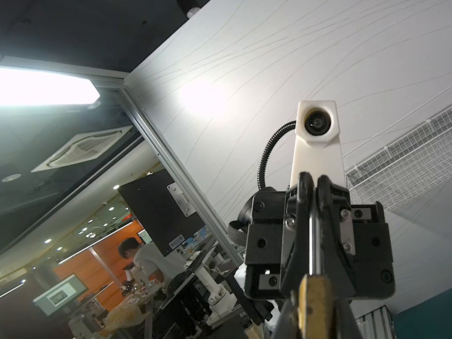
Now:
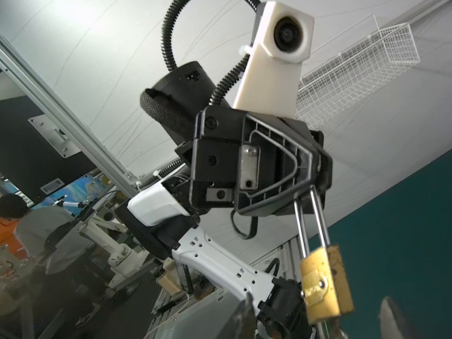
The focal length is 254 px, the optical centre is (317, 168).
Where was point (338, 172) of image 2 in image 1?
[427, 241]
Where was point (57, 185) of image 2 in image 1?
[179, 240]
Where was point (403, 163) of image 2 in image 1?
out of view
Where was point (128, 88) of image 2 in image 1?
[235, 162]
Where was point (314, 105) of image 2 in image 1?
[405, 173]
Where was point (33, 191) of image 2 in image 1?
[164, 244]
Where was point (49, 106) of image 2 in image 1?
[180, 178]
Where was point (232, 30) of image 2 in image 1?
hidden
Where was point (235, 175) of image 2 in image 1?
moved
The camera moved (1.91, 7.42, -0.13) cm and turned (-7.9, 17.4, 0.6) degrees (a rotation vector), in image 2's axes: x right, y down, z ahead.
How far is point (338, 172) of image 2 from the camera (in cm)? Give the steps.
Match in image 1: (427, 241)
Lens distortion: small, but non-square pixels can throw off triangulation
Depth by eye ~ 78.7 cm
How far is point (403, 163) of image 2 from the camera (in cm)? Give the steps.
Match in image 1: out of view, so can't triangulate
Depth by eye ~ 82.1 cm
